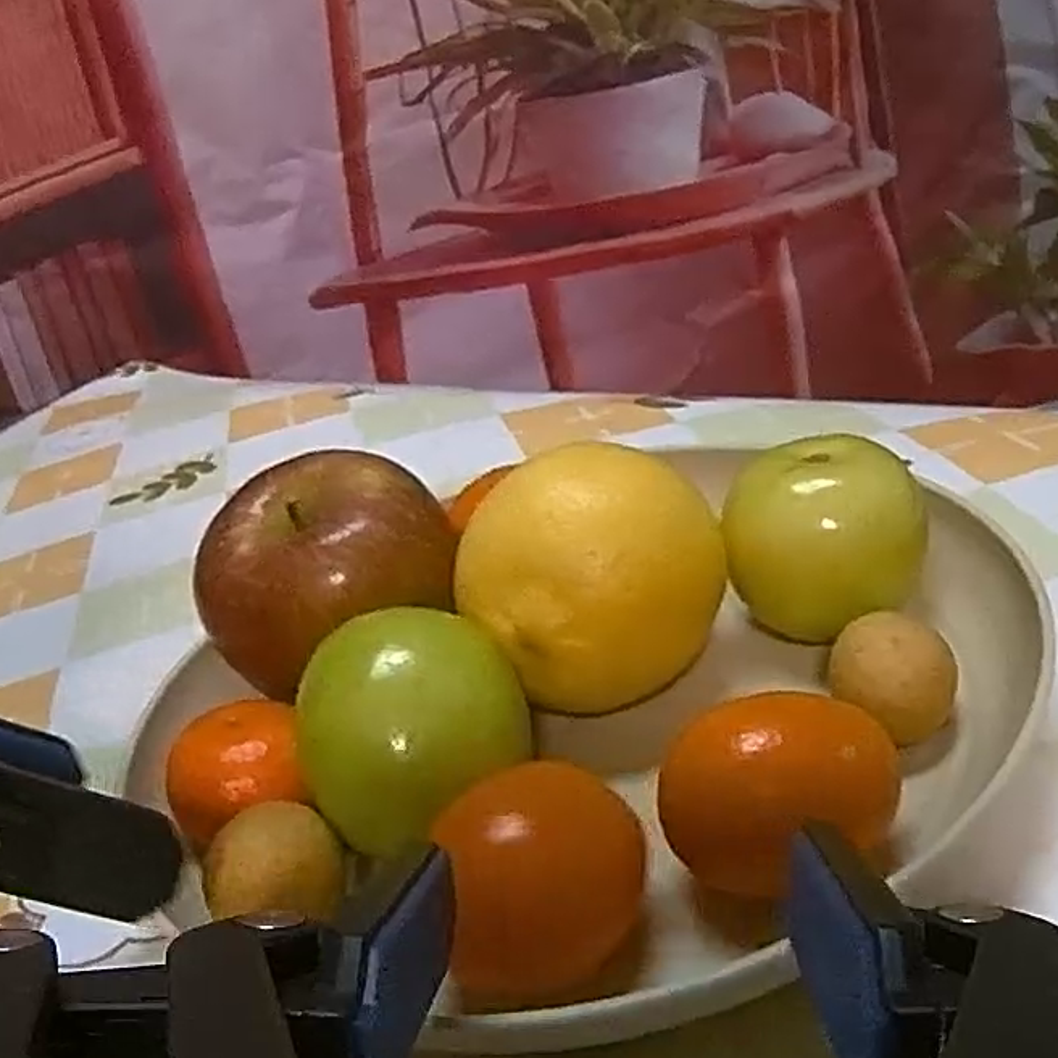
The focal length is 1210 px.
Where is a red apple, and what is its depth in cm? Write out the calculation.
Position in the image: (333, 536)
Opposite edges: (204, 626), (434, 495)
Apparent size = √((434 - 204)² + (626 - 495)²) = 265 px
Real size ≈ 6.0 cm
Distance from the camera = focal length · real size / apparent size = 1210 · 6.0 / 265 = 27.4 cm
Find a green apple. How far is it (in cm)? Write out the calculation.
Position in the image: (413, 703)
Opposite edges: (311, 795), (493, 640)
Apparent size = √((493 - 311)² + (795 - 640)²) = 239 px
Real size ≈ 4.5 cm
Distance from the camera = focal length · real size / apparent size = 1210 · 4.5 / 239 = 22.8 cm
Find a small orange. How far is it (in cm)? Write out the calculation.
Position in the image: (762, 768)
Opposite edges: (663, 834), (893, 743)
Apparent size = √((893 - 663)² + (834 - 743)²) = 247 px
Real size ≈ 4.1 cm
Distance from the camera = focal length · real size / apparent size = 1210 · 4.1 / 247 = 20.1 cm
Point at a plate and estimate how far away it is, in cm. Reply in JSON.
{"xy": [960, 586], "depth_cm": 25.7}
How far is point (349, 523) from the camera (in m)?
0.257
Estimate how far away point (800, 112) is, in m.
0.878
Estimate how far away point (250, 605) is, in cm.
25.3
